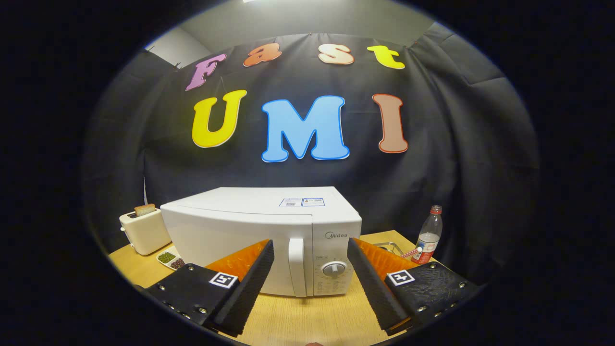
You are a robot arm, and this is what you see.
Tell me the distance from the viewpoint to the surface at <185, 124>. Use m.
Around 0.568 metres.

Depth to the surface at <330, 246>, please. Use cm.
Around 20.6 centimetres.

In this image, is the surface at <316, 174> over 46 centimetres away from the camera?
Yep.

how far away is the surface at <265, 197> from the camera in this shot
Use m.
Around 0.330 metres.

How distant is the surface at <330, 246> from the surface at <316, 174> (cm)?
Around 41.1 centimetres.

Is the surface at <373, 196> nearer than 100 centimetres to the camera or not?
Yep.

